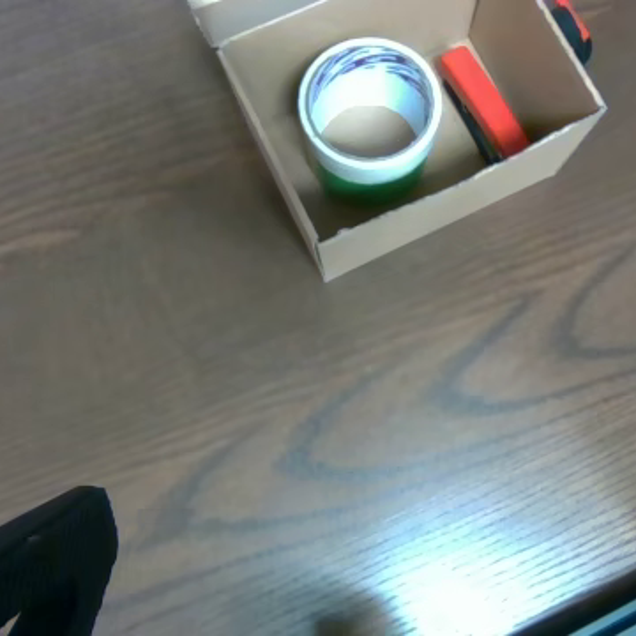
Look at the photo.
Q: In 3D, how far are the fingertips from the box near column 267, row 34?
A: 33.2 cm.
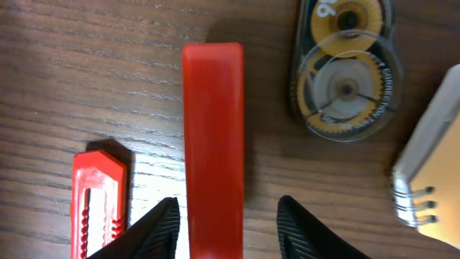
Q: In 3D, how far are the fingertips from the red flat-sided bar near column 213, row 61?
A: 6.0 cm.
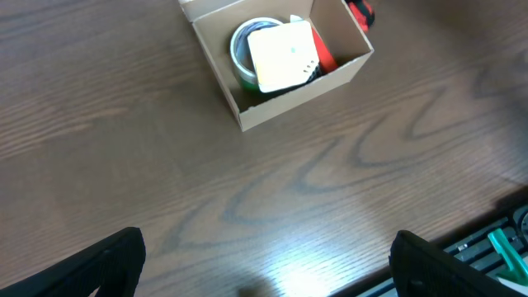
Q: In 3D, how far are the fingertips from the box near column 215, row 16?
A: 33.2 cm.
